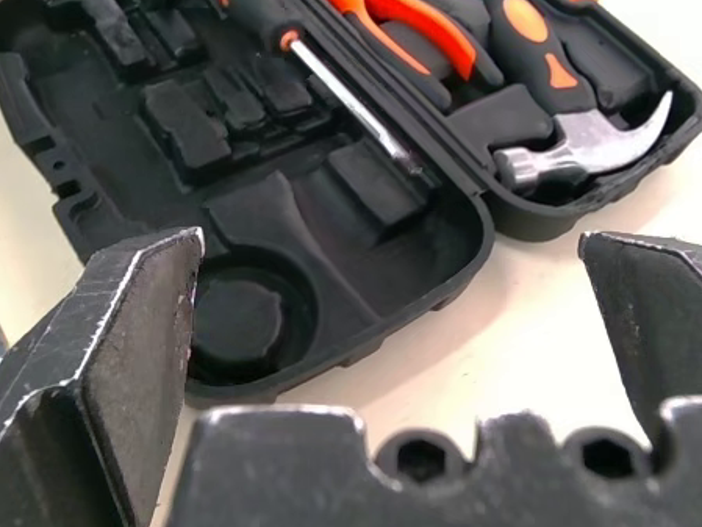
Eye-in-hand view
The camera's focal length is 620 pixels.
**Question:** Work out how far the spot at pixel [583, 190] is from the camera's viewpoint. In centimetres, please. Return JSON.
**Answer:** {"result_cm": 27.1}

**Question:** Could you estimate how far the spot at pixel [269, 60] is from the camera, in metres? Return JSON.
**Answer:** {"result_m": 0.294}

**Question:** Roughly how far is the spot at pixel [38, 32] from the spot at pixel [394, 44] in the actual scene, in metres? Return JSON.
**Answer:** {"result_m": 0.177}

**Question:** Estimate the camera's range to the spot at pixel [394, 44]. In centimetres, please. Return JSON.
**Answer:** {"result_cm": 29.3}

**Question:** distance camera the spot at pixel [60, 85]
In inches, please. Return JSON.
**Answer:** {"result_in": 11.5}

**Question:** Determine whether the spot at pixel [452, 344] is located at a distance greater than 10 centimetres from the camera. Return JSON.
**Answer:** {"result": true}

